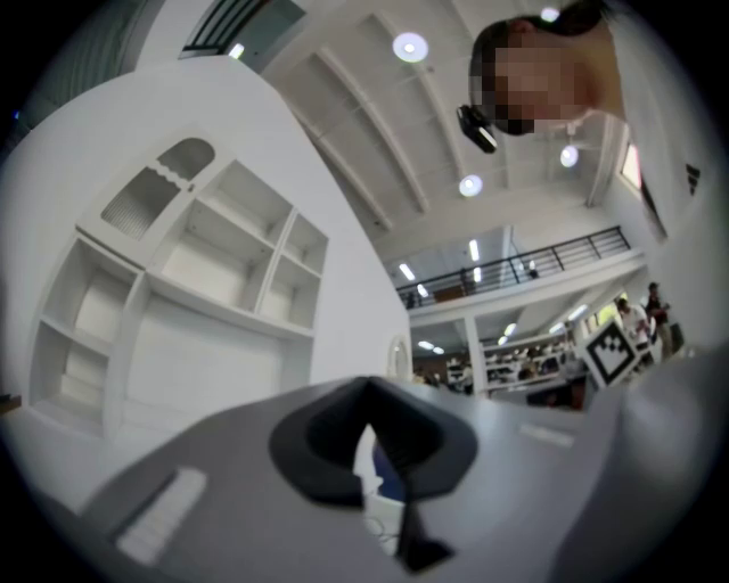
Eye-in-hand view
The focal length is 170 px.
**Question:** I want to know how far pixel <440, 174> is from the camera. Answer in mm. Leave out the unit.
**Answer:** 4385

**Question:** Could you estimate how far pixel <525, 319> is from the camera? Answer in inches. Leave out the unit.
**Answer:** 148.1

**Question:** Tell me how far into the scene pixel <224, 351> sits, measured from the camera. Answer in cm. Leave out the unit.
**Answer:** 59.5

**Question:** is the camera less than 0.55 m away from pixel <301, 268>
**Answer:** Nope

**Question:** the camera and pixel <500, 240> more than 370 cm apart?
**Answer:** Yep

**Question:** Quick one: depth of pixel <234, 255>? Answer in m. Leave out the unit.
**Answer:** 0.697

